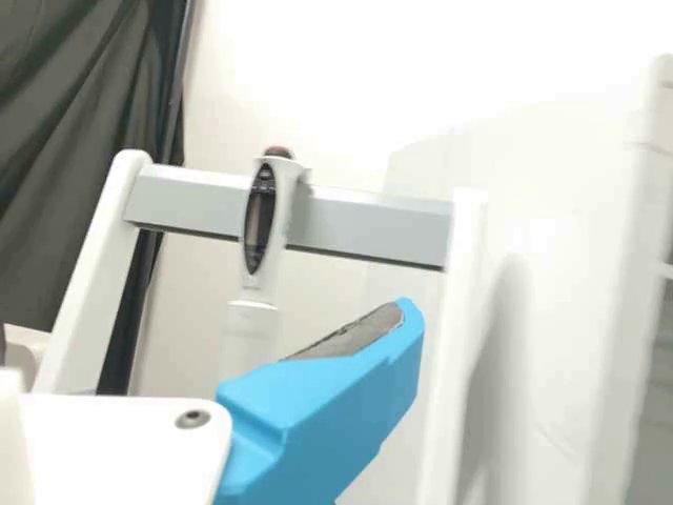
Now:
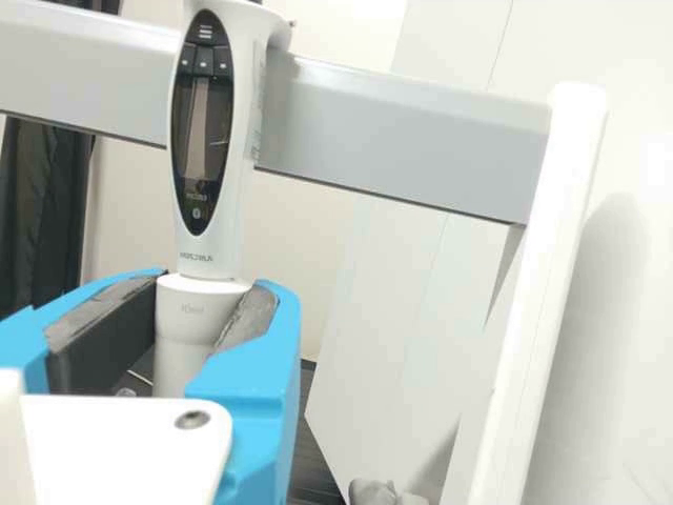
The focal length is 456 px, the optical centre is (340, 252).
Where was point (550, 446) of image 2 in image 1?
[499, 432]
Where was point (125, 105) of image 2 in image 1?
[216, 216]
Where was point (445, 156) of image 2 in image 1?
[397, 231]
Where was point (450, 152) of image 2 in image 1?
[400, 228]
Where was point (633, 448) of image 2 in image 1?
[541, 411]
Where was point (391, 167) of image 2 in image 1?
[367, 239]
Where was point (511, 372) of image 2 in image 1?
[446, 354]
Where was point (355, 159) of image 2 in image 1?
[346, 236]
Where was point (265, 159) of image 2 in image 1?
[293, 238]
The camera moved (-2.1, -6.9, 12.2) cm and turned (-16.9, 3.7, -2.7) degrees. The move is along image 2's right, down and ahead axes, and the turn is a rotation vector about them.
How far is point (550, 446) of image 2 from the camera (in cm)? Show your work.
Match in image 1: (499, 432)
Lens distortion: small
With the camera's turn undone = (499, 432) rotated by (16.9, -3.7, 2.7) degrees = (452, 293)
Disparity in y = 293 - 446 = -153 px
Pixels from centre = 293 - 252 = 41 px
Depth = (focal length × move down - pixels from centre × move ahead) / disparity = (456 × (-6.9) - 41 × 12.2) / (-153) = (-3146.4 - 500.2) / (-153) = -3646.6 / (-153) = 23.8 cm
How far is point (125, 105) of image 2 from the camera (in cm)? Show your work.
Match in image 1: (216, 216)
Lens distortion: small
With the camera's turn undone = (216, 216) rotated by (16.9, -3.7, 2.7) degrees = (178, 63)
Disparity in x = 178 - 125 = 53 px
Pixels from centre = 178 - 340 = -162 px
Depth = (focal length × move right - pixels from centre × move ahead) / disparity = (456 × (-2.1) - (-162) × 12.2) / 53 = (-957.6 - (-1976.4)) / 53 = 1018.8 / 53 = 19.2 cm
